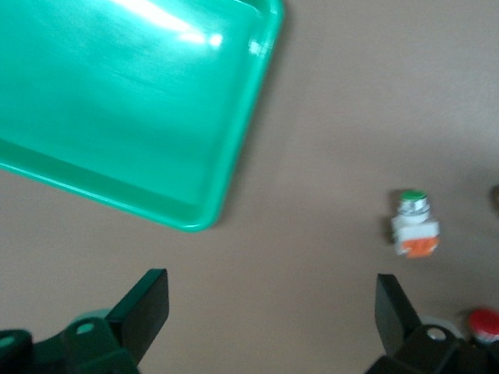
[INFO] TCP to the green tray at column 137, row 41 along tool axis: 7.5 inches.
[INFO] the green tray in-plane TCP correction: Left: 5.6 inches; up: 6.3 inches.
